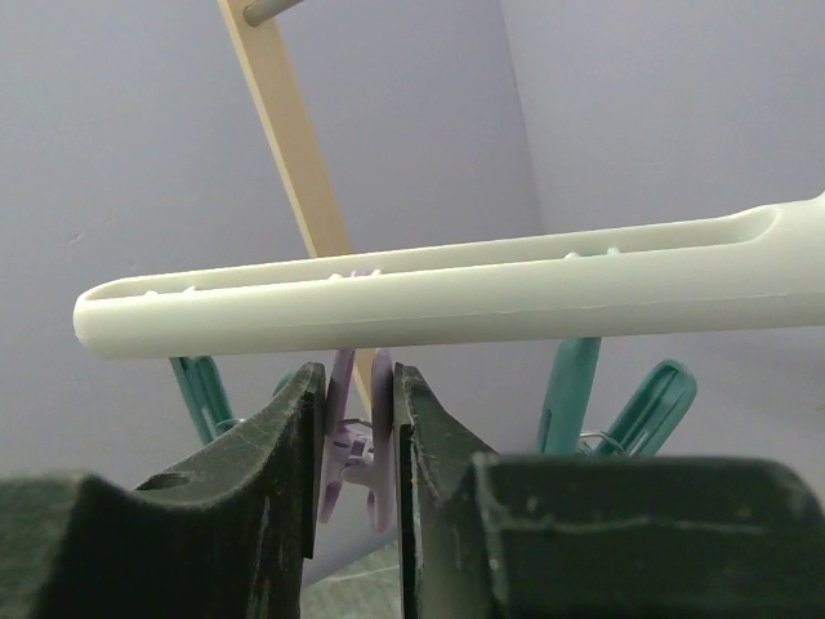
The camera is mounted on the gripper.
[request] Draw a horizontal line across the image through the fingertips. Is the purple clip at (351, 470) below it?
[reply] yes
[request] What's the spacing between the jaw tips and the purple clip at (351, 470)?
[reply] 2.4 cm
